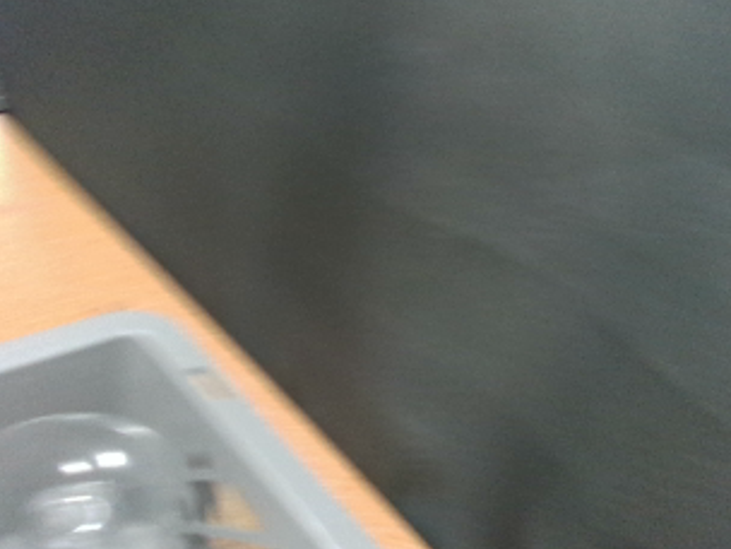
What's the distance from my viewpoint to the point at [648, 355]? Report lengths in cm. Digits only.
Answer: 30.7
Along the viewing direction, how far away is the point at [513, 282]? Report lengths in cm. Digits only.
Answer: 35.2
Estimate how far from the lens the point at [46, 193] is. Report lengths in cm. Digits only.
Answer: 68.6
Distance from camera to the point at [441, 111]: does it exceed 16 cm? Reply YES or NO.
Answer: YES
